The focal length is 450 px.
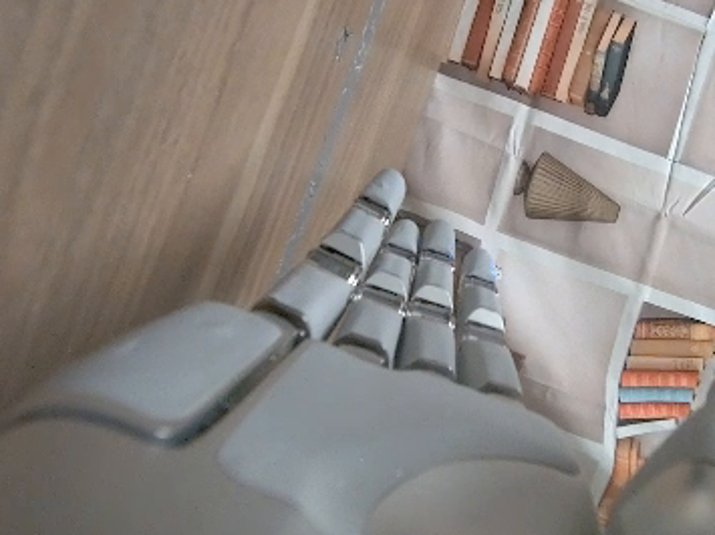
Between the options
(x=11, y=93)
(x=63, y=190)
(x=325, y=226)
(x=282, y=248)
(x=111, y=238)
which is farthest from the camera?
(x=325, y=226)

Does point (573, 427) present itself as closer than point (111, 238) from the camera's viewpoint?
No

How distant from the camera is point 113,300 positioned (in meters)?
0.172

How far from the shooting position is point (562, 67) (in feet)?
1.680

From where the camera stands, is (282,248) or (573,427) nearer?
(282,248)

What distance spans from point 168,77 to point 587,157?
1.621 ft

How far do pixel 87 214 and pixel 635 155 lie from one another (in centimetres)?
55.4

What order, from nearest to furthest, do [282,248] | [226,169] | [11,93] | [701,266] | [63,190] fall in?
[11,93], [63,190], [226,169], [282,248], [701,266]

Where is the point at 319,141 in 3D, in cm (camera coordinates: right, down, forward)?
(-2.0, -7.0, 28.4)

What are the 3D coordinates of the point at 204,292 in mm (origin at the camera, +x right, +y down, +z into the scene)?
(-64, 10, 223)

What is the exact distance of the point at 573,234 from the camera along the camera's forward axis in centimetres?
51.3

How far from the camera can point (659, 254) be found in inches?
19.26

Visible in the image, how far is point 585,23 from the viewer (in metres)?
0.505

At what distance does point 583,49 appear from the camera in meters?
0.506

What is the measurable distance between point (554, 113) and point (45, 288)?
52.5 centimetres

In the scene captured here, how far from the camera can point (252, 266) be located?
260 mm

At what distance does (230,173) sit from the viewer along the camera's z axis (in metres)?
0.207

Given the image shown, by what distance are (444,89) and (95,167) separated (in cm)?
47.3

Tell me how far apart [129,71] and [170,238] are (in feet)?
0.194

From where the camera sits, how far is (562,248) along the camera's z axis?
0.516 meters

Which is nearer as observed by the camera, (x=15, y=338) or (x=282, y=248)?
(x=15, y=338)

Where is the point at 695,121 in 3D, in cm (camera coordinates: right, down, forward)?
(42.0, -17.1, 47.6)

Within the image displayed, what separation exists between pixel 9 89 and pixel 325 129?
0.595 ft
